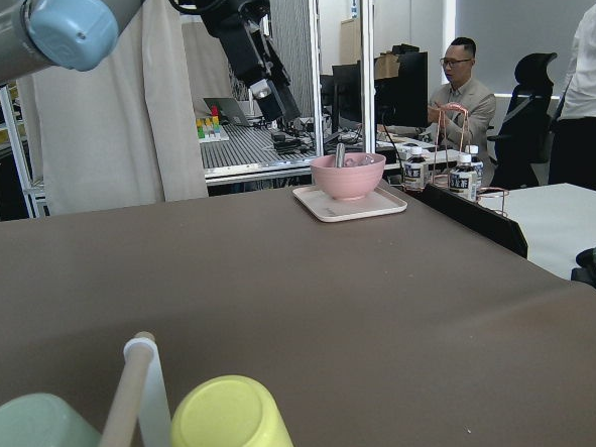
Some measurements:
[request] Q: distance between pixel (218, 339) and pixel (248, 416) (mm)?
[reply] ~388 mm.
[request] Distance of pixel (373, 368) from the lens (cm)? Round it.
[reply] ~53 cm.
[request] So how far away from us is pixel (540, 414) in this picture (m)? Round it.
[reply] ~0.44 m.
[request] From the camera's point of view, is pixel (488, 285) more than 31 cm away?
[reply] Yes.
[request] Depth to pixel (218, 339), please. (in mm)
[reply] ~617 mm.
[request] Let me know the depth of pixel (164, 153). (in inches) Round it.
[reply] ~72 in.
